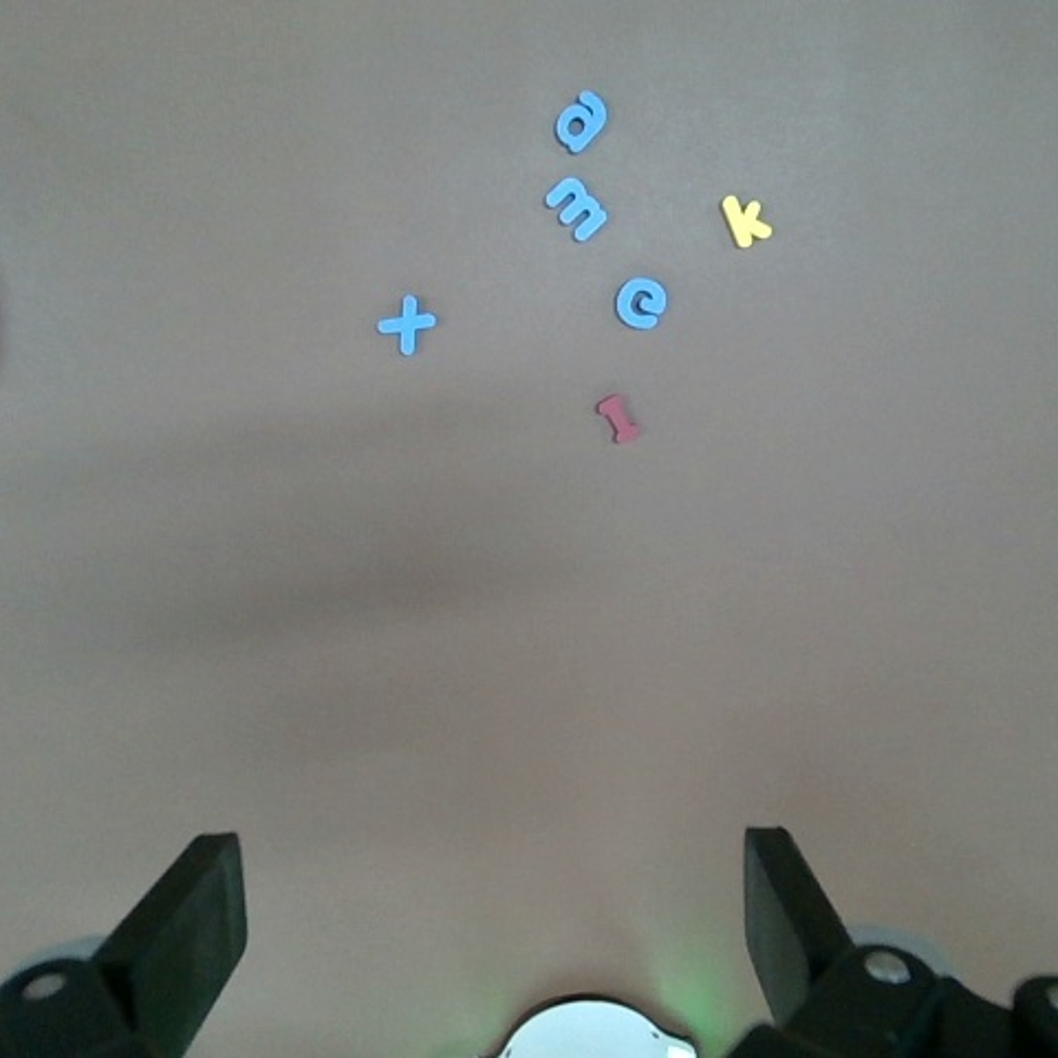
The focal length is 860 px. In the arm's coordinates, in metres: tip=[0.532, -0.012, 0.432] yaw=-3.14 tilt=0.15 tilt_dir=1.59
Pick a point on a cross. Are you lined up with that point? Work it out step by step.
Cross: pixel (411, 320)
Spot straight below the gripper: (526, 452)
Error right in the image ~ -0.074 m
Error up in the image ~ 0.089 m
Image right, in the arm's axes = (cos(yaw), sin(yaw)) = (cos(-3.14), sin(-3.14)) = (-1.000, -0.002)
Image up, in the arm's axes = (-sin(yaw), cos(yaw)) = (0.002, -1.000)
Move = error right * image right + error up * image up = -0.074 * (-1.000, -0.002) + 0.089 * (0.002, -1.000) = (0.074, -0.089) m
New position = tip + move = (0.532, -0.012) + (0.074, -0.089) = (0.606, -0.101) m
Distance to move = sqrt(0.074**2 + (-0.089)**2) = 0.116 m
Lined up (within 0.02 m)? 0.116 >= 0.02, so no
